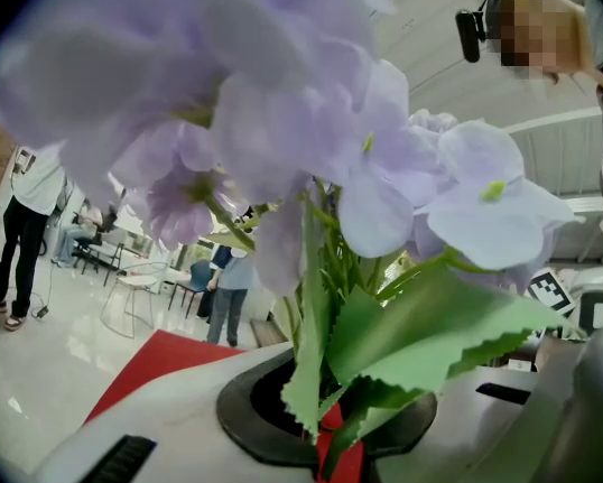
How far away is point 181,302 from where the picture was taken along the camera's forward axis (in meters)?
2.350

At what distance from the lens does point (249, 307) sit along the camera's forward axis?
9.093 feet

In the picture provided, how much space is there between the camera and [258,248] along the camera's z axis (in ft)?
0.256

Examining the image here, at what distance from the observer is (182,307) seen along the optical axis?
2.265 meters

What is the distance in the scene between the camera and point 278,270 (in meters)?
0.078

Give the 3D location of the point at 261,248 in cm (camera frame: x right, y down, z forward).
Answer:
(-1.8, 0.3, 7.8)

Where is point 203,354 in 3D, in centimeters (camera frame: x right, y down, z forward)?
(-25.3, 27.8, 34.5)

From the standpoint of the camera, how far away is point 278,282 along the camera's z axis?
0.078 m

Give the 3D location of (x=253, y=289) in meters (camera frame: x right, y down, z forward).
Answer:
(-0.827, 0.820, 2.804)

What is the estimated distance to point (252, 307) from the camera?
2.780 m

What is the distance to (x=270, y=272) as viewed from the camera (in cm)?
7.8

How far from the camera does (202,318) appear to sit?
217.7 cm
